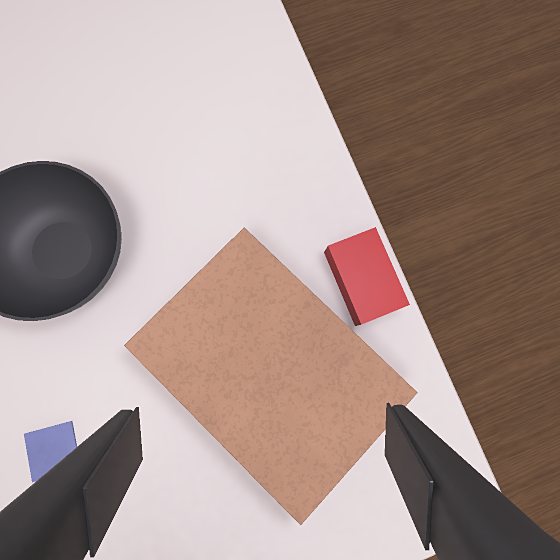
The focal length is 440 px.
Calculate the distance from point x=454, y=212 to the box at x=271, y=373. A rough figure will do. 126 centimeters
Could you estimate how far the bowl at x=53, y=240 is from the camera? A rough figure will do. 45 centimeters
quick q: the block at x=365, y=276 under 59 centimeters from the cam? yes
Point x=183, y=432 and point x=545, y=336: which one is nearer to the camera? point x=183, y=432
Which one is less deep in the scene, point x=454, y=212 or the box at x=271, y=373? the box at x=271, y=373
